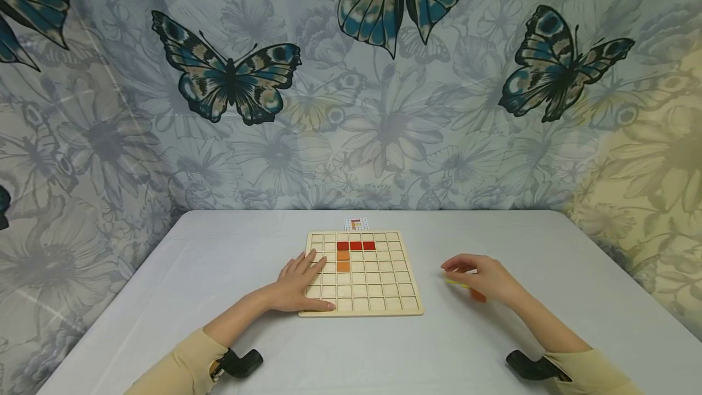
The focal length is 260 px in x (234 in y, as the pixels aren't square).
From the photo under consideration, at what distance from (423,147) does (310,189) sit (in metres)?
0.298

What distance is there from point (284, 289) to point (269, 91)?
41.5 centimetres

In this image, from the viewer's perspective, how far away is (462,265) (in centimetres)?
48.0

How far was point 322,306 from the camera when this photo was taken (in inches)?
17.84

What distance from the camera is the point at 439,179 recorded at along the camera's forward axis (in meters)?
0.617

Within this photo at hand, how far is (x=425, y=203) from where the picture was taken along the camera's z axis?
671mm

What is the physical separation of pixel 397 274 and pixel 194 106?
1.767ft

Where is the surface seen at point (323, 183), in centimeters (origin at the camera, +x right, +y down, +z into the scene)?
(-5.0, -4.0, 65.9)

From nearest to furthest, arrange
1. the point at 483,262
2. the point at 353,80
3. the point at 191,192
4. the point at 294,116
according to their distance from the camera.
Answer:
the point at 483,262 < the point at 353,80 < the point at 294,116 < the point at 191,192

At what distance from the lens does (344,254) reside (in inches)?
22.07

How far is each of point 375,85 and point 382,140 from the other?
0.405ft

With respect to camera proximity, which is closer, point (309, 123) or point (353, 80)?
point (353, 80)

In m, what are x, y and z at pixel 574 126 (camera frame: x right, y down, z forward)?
(0.508, -0.174, 0.562)

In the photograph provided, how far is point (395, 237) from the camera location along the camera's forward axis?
1.970 ft

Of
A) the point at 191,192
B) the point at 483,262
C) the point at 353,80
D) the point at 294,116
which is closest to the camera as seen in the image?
the point at 483,262

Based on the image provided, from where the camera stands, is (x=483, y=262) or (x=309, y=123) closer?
(x=483, y=262)

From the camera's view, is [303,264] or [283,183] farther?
[283,183]

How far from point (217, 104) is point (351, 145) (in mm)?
282

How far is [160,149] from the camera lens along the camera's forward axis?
0.577 metres

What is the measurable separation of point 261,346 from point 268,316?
0.052 metres

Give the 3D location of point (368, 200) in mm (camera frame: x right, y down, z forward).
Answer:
(69, 8, 684)

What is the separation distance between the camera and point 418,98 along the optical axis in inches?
19.89

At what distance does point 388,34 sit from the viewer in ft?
1.398
